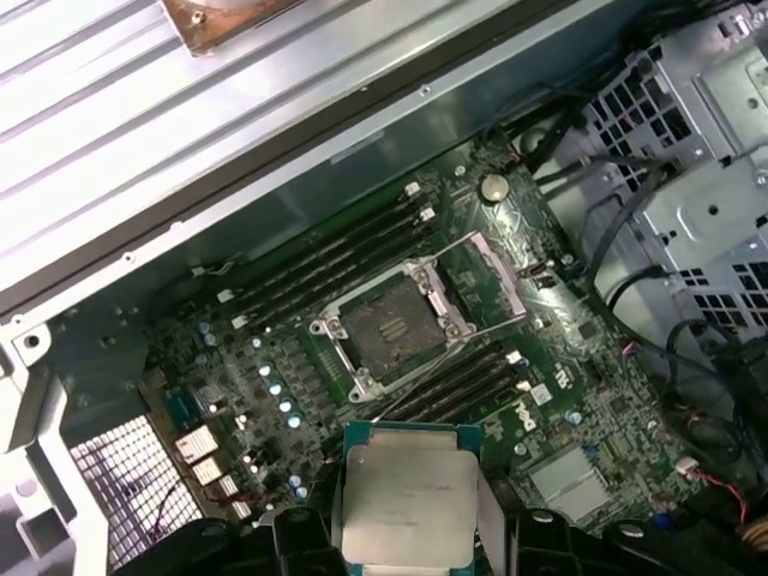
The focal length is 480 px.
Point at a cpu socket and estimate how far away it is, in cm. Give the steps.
Position in the image: (399, 324)
Edge pixels: (341, 358), (448, 297)
Apparent size = √((448 - 341)² + (358 - 297)²) = 123 px
Real size ≈ 8.7 cm
Depth = focal length × real size / apparent size = 480 × 8.7 / 123 = 34.0 cm
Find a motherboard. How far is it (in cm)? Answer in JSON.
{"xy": [433, 305], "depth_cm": 33.5}
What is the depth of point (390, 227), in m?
0.340
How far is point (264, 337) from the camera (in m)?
0.338
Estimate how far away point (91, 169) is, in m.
0.359
